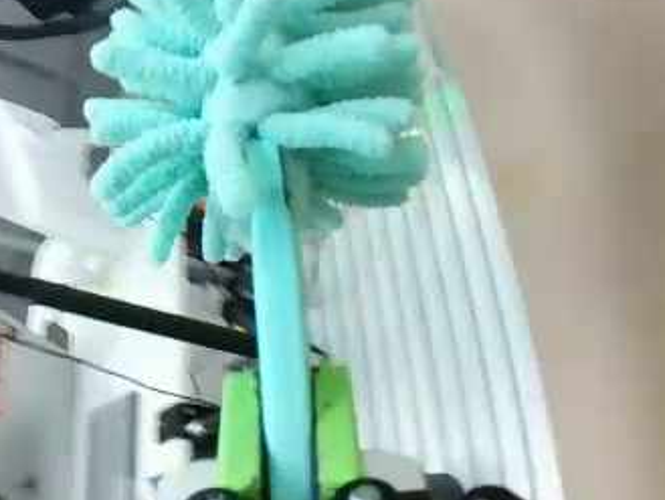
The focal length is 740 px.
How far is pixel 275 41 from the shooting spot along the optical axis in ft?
0.49

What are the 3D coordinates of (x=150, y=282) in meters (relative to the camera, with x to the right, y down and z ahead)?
(-0.249, 0.046, 0.992)

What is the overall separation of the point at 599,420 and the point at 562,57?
250 millimetres

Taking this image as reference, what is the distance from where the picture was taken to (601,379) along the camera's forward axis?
41.9 cm

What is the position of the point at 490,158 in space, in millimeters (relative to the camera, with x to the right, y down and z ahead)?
(119, -66, 539)

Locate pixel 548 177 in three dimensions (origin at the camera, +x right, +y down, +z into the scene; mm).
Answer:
(149, -48, 491)

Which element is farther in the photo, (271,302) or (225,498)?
(271,302)

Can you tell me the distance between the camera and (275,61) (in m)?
0.15

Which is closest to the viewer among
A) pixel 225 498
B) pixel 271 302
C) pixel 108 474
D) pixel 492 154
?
pixel 225 498

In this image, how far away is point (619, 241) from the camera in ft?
1.43

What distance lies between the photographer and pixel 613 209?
44.4cm

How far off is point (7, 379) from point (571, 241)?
759 millimetres

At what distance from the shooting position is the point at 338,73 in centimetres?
15.2

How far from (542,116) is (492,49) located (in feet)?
0.28

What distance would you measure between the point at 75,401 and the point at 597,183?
801 mm

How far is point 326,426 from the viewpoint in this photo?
0.13 m

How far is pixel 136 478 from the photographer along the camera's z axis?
83.8 centimetres

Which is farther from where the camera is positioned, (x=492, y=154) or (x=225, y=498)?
(x=492, y=154)

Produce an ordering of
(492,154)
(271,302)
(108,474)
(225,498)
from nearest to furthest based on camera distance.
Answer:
(225,498) → (271,302) → (492,154) → (108,474)

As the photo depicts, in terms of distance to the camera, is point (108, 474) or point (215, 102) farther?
point (108, 474)

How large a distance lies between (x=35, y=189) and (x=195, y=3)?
2.591 ft

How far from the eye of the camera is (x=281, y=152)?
5.96 inches

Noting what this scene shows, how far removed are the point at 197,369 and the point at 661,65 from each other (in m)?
0.60
